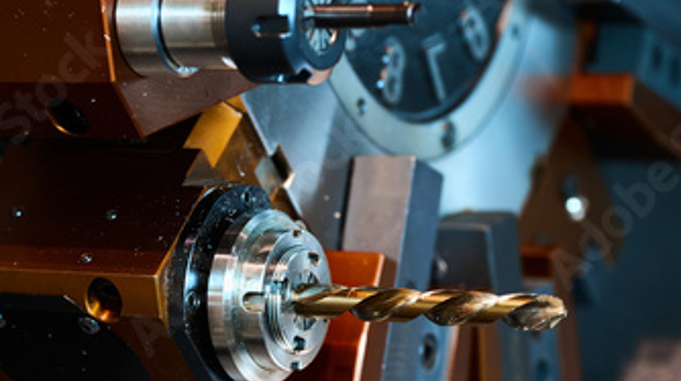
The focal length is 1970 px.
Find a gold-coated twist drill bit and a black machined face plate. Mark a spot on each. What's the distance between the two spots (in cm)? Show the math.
Gold-coated twist drill bit: pixel (431, 306), depth ≈ 68.0 cm
Black machined face plate: pixel (64, 353), depth ≈ 69.0 cm
Difference across the image ≈ 12.9 cm
Depth difference = 69.0 - 68.0 = 1.0 cm
Straight-line distance = sqrt(difference across the image^2 + depth difference^2) = sqrt(12.9^2 + 1.0^2) = 12.9 cm
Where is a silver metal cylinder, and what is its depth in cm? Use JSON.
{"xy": [264, 298], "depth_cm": 67.7}
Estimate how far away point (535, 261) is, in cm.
90.3
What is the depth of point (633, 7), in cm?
96.1
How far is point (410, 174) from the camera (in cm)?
77.6
